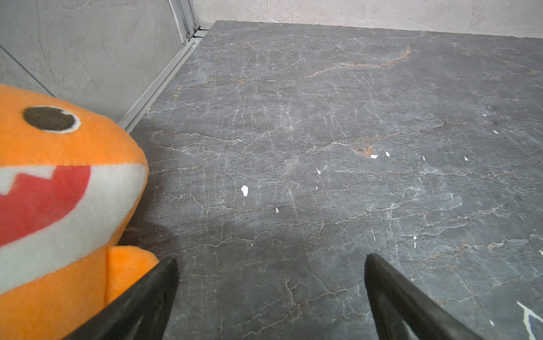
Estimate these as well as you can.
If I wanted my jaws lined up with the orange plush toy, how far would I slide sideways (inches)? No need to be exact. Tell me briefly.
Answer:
I'd say 4 inches left.
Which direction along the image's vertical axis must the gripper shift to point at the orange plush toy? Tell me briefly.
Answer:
Move the hand up.
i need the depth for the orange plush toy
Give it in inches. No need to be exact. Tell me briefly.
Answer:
It's about 4 inches away.
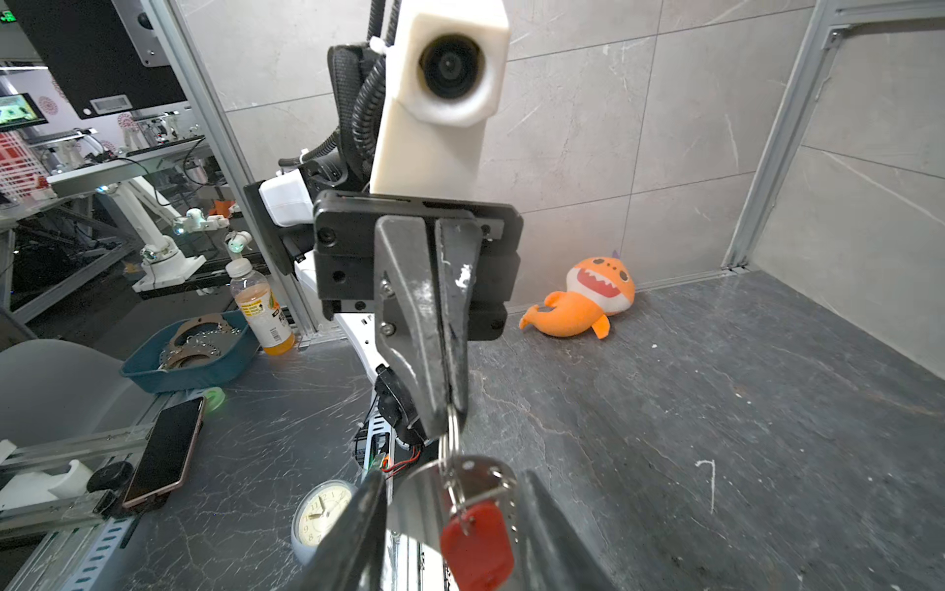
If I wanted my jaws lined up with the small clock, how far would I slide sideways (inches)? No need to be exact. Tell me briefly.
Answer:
I'd say 6 inches left.
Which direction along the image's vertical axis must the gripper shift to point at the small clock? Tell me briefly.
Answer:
Move the hand down.
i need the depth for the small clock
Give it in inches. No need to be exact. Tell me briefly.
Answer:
It's about 16 inches away.
